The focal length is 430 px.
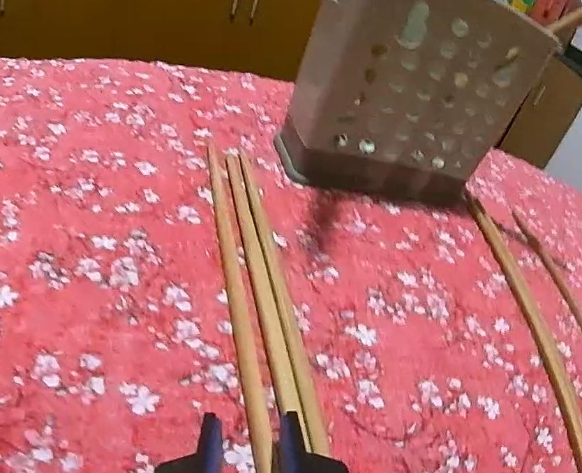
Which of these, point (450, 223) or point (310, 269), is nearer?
point (310, 269)

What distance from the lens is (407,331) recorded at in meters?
0.179

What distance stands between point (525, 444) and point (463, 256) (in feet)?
0.386

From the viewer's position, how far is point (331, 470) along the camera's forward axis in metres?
0.085

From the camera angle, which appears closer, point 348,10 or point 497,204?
point 348,10

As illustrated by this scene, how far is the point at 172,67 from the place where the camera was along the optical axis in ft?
1.051

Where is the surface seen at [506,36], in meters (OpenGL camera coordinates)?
(0.115, 0.112, -0.191)

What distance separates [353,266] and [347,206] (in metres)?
0.049

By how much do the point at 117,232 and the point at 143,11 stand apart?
117.1cm

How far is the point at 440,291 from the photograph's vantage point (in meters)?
0.207

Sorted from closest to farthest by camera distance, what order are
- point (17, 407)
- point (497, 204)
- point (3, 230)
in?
point (17, 407)
point (3, 230)
point (497, 204)

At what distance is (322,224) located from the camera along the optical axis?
0.218 m

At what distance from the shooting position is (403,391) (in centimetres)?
15.4

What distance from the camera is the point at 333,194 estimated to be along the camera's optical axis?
0.797 ft

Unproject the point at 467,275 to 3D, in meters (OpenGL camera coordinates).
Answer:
(0.099, -0.019, -0.226)

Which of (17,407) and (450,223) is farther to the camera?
(450,223)

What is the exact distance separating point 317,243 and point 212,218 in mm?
50

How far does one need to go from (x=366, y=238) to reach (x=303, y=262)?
0.046 metres

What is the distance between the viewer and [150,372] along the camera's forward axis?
129 mm

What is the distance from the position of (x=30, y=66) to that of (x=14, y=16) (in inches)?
40.73

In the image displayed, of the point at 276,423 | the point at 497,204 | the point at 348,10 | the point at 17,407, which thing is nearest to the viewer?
the point at 17,407

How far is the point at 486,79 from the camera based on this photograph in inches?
8.39

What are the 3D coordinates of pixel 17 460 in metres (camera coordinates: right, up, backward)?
(-0.078, -0.061, -0.092)
